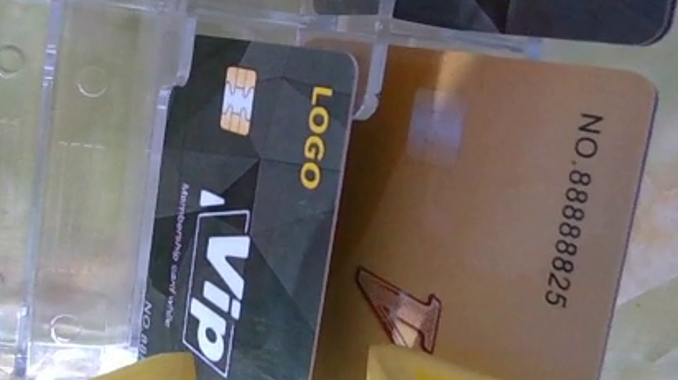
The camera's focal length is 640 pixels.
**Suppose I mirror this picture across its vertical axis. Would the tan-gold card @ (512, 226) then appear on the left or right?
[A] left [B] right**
[A] left

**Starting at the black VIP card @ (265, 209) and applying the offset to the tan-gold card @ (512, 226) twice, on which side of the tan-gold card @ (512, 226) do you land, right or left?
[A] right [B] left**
[A] right

